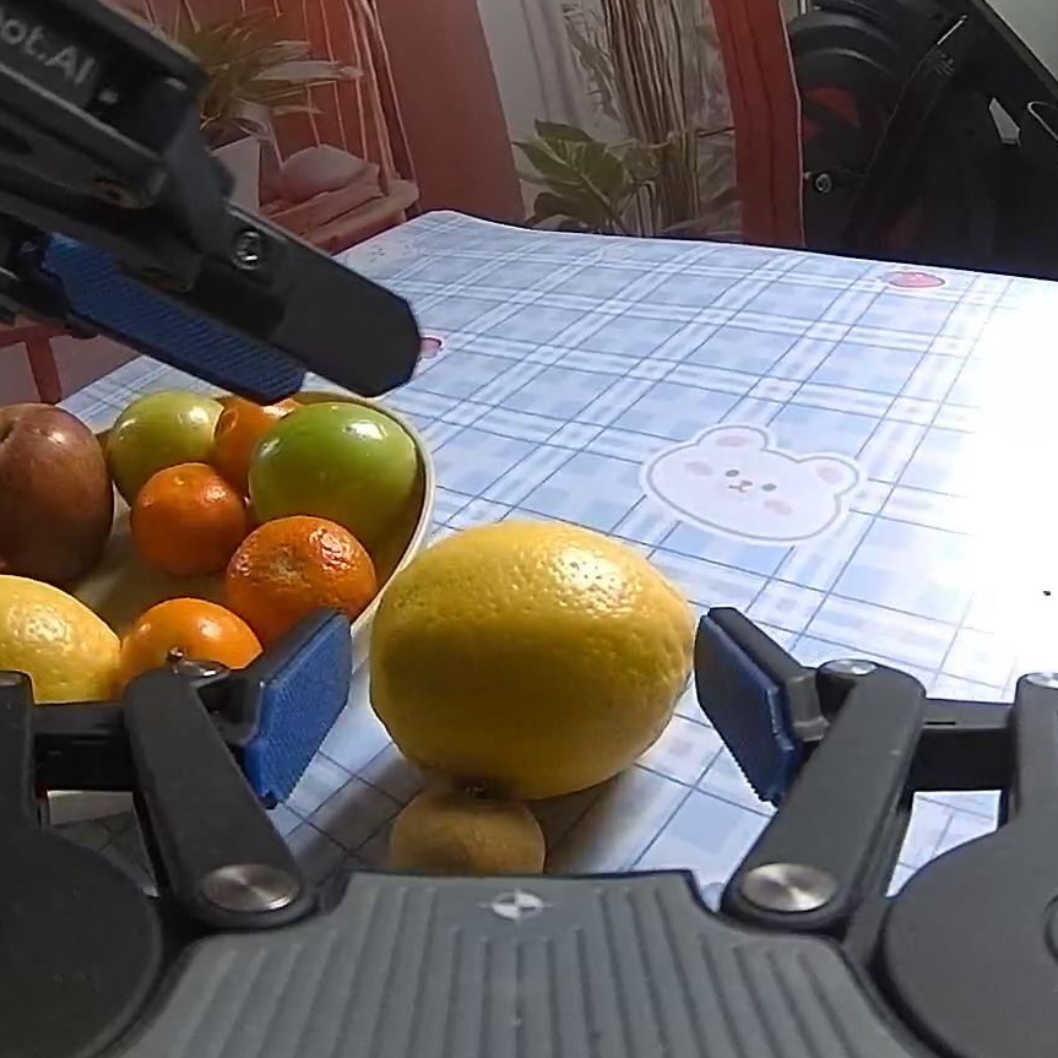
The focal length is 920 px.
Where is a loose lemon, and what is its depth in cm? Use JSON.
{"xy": [531, 652], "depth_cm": 15.4}
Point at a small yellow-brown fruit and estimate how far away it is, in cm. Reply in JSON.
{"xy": [466, 833], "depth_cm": 14.6}
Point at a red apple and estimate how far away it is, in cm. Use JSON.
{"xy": [25, 493], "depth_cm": 24.8}
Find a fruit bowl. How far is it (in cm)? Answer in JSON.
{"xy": [421, 475], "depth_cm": 25.0}
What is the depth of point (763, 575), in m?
0.224
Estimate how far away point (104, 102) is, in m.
0.096
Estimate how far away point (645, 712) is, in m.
0.159
